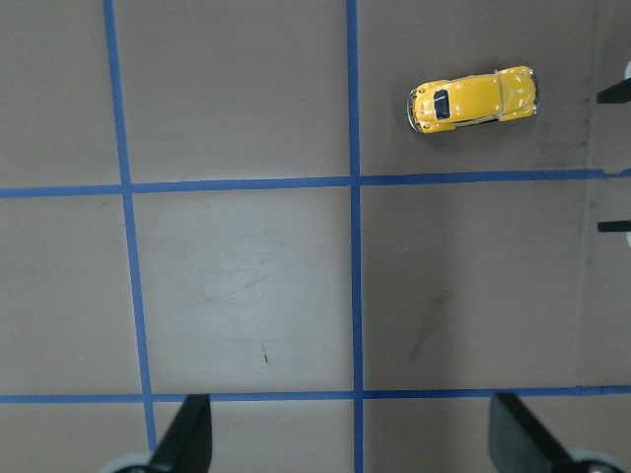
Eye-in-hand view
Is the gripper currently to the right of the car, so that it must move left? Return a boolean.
false
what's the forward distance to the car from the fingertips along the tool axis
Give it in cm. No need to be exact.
The car is 27 centimeters ahead.
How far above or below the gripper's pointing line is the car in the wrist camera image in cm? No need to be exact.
Jog 16 centimeters up.
